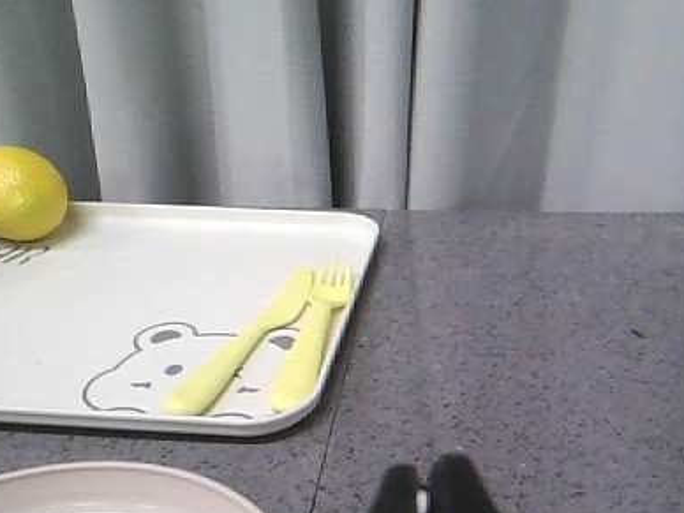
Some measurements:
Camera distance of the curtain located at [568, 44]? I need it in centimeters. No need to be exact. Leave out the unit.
65
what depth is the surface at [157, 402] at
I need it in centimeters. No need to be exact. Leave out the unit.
46
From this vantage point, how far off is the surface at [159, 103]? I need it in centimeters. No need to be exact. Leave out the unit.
71
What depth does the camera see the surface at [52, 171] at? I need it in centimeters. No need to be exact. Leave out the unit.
64
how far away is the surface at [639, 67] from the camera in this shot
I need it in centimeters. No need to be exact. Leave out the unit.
64
